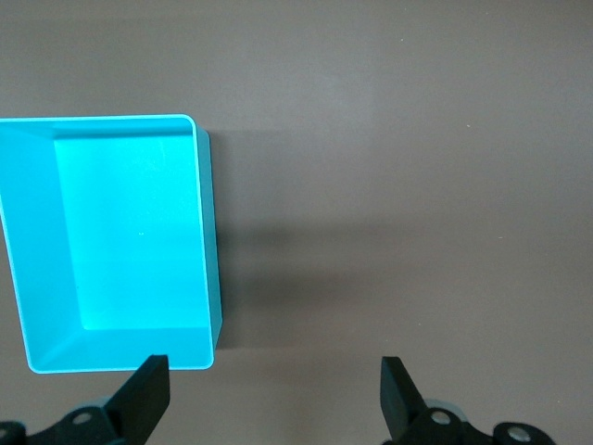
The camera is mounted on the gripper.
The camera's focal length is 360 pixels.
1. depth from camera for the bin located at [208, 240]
47.3 centimetres
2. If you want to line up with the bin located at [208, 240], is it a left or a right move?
left
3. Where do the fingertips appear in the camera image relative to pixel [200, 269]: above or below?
below
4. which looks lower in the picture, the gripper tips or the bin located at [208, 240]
the gripper tips
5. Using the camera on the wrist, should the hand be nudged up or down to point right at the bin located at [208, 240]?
up
